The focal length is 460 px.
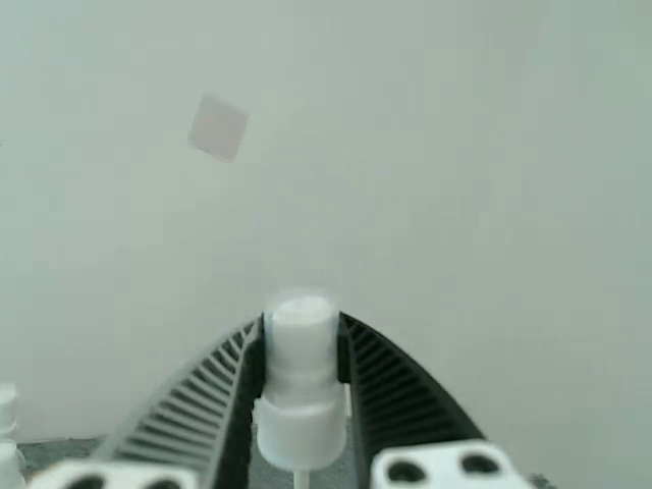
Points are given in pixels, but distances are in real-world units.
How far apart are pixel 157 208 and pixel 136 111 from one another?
0.102 metres

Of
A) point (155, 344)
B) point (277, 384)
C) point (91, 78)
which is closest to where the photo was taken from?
point (277, 384)

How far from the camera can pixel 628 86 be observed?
65.0cm

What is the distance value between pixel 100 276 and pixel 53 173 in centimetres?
11.4

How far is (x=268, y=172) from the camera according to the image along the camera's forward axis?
0.569 m

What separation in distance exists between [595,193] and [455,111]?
23.8 cm

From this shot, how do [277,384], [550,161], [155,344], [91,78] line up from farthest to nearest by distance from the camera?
1. [550,161]
2. [155,344]
3. [91,78]
4. [277,384]

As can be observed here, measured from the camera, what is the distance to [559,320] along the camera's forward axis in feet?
2.303

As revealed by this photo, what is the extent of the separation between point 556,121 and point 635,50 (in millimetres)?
132

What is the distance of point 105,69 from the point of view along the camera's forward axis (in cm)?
44.1

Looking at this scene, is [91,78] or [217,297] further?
[217,297]

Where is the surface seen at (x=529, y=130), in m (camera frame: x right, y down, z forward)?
(0.344, -0.195, 0.775)

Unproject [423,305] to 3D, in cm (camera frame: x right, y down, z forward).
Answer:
(17.6, 10.3, 81.6)

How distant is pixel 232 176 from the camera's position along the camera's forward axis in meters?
0.544

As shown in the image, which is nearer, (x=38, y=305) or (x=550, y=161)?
(x=38, y=305)

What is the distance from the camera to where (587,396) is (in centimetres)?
66.1

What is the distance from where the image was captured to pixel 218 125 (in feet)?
1.698

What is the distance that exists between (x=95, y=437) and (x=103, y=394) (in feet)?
0.174

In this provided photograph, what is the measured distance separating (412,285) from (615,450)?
0.362 meters

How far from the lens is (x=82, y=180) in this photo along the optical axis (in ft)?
1.491

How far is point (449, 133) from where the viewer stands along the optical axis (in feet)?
2.396

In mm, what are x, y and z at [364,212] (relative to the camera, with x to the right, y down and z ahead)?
(59, -51, 677)

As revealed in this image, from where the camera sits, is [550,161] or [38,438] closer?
[38,438]
